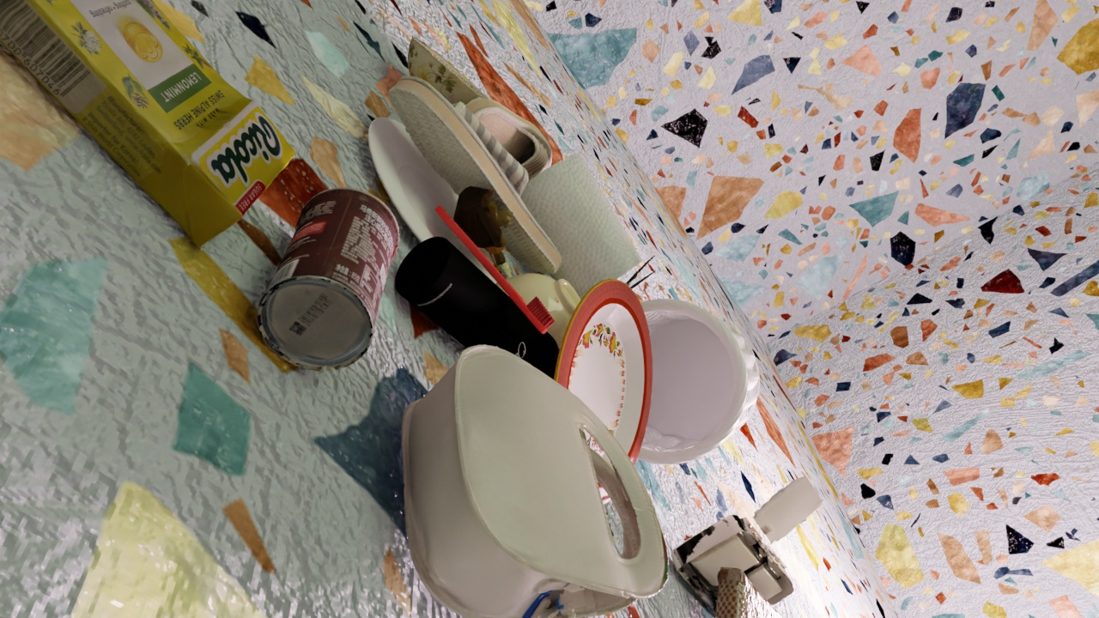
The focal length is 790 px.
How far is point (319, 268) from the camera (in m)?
0.48
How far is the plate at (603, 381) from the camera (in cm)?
80.3
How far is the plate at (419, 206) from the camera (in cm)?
82.5
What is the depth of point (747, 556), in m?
0.89
